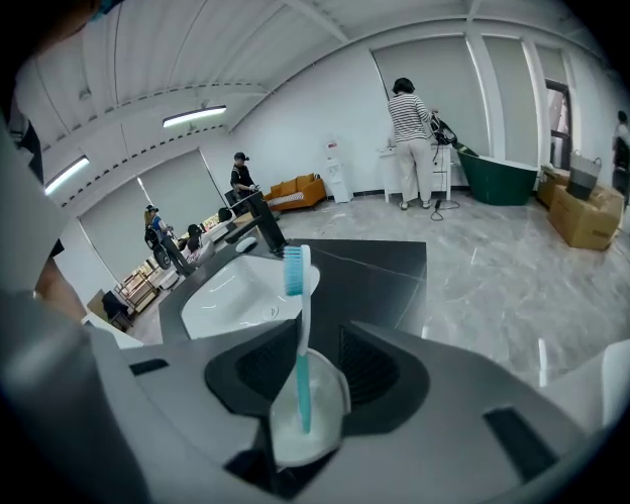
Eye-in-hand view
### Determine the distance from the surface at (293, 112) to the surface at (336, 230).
268 cm

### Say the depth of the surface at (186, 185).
314 cm

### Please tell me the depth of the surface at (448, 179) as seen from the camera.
153 cm

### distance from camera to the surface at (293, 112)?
242 cm

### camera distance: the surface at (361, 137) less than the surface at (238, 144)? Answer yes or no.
Yes

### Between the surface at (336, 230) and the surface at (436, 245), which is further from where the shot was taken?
The surface at (336, 230)

